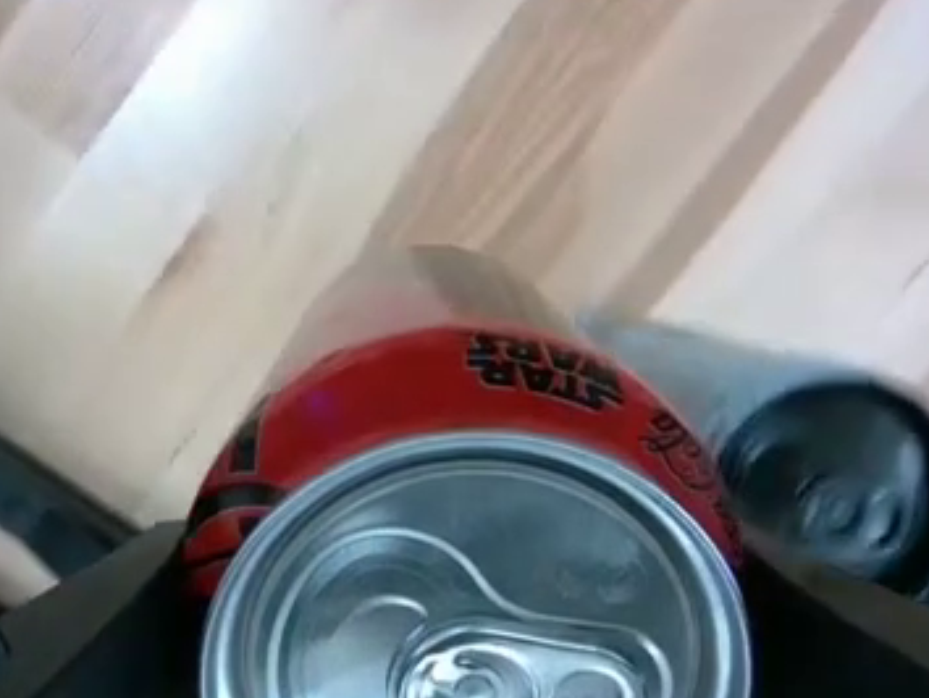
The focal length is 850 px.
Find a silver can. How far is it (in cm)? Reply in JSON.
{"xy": [478, 641], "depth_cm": 8.2}
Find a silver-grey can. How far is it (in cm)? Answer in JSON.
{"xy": [833, 452], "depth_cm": 16.7}
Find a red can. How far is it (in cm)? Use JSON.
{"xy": [436, 350], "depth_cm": 8.9}
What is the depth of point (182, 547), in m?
0.09
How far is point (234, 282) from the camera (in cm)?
30.8
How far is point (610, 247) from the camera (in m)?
0.31
